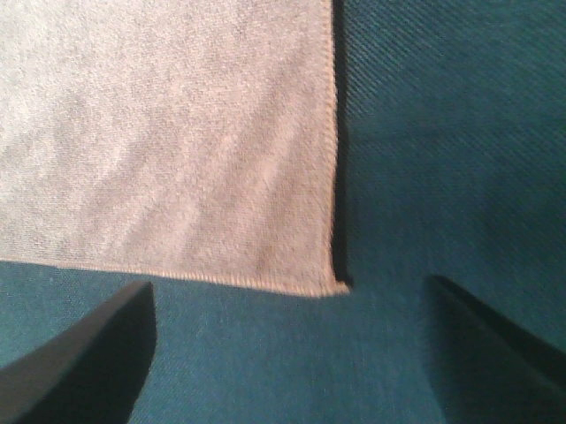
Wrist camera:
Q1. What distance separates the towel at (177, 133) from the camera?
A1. 21.3 cm

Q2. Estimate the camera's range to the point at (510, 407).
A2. 7.7 cm

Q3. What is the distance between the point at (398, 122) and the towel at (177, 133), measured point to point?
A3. 10.6 cm

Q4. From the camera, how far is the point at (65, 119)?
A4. 24.9 cm

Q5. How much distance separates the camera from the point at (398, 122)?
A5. 16.4 cm

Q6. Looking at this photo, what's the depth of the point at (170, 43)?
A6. 20.9 cm

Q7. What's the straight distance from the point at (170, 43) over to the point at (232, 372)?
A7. 15.9 cm

